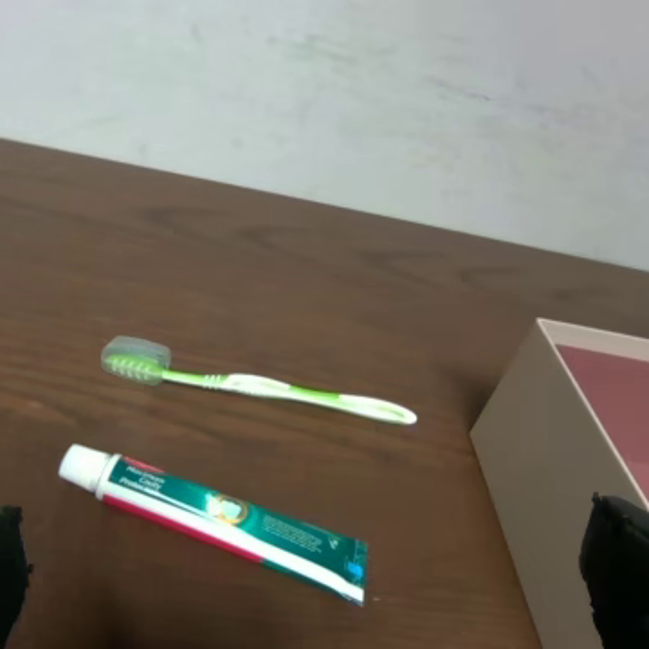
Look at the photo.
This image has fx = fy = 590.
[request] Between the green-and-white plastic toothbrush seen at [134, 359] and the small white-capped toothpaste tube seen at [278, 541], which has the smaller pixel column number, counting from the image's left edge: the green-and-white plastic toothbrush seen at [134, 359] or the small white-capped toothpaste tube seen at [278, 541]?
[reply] The green-and-white plastic toothbrush.
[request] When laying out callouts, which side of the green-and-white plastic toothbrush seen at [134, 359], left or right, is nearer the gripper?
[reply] Right.
